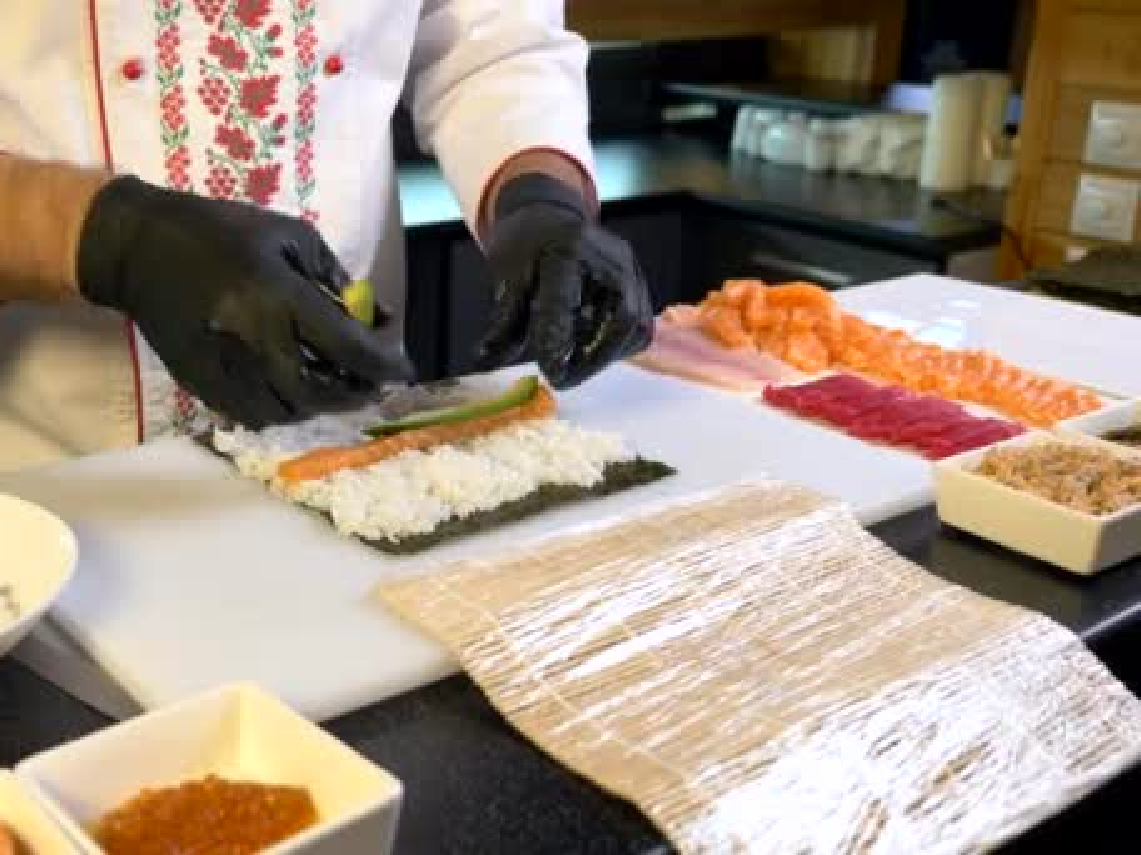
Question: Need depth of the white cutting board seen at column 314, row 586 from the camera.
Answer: From the viewpoint of this photo, the white cutting board seen at column 314, row 586 is 35.4 inches away.

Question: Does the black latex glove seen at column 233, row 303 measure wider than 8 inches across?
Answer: no

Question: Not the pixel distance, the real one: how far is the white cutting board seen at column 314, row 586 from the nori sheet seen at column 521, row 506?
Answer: Going straight from the white cutting board seen at column 314, row 586 to the nori sheet seen at column 521, row 506 covers 4.4 inches.

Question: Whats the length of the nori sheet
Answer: Judging from the image, the nori sheet is about 8.5 inches long.

